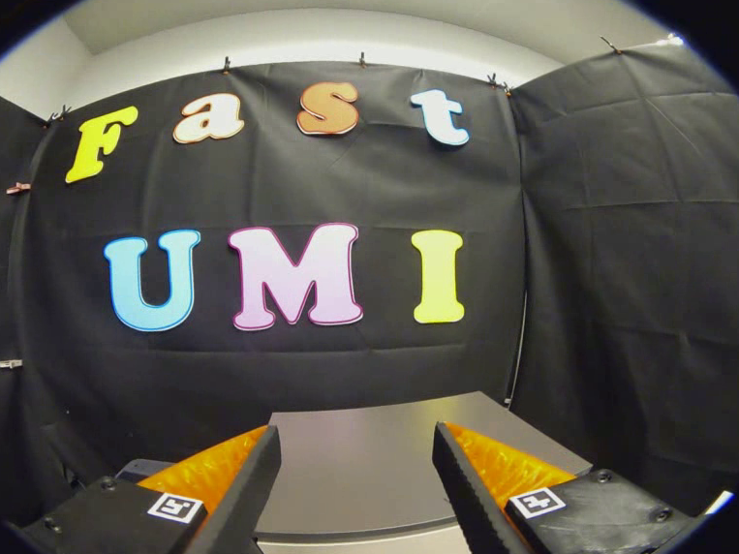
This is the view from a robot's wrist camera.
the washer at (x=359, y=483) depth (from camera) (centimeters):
27.1
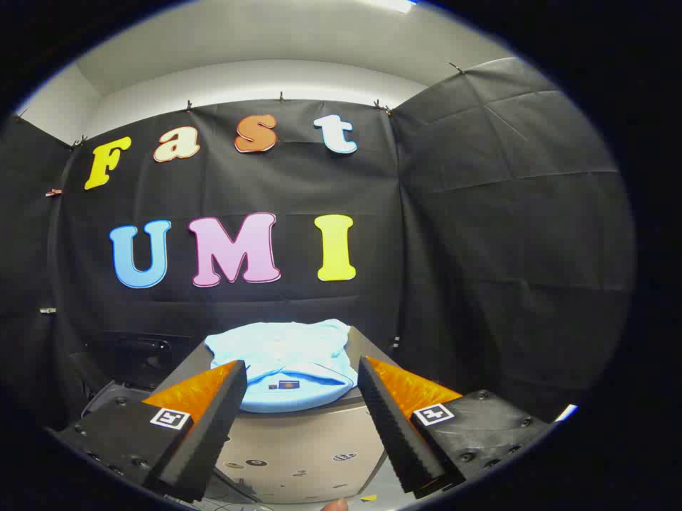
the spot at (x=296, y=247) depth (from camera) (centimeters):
89.9
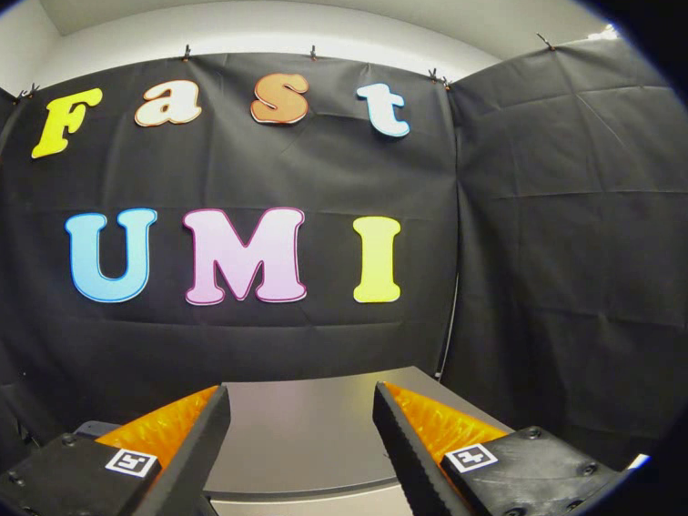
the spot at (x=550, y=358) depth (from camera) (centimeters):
68.5
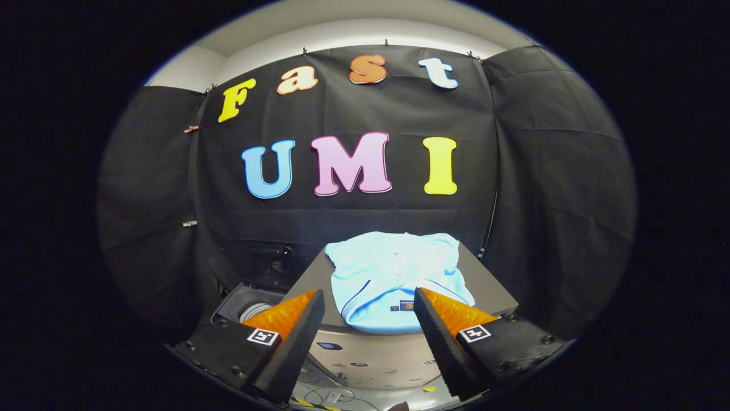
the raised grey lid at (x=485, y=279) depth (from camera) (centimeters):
24.9
